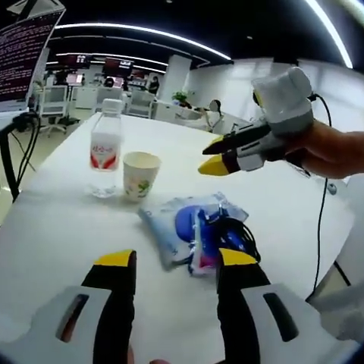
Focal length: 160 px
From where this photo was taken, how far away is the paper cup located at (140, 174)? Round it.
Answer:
0.3 m
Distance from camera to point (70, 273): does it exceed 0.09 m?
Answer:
yep
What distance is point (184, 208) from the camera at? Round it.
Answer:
0.3 m
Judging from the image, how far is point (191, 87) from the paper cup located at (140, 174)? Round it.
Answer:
6.6 m
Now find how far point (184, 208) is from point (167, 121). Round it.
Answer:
3.2 m
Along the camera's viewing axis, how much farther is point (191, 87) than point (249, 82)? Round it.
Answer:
2.4 m
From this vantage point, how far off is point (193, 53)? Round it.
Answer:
4.2 m
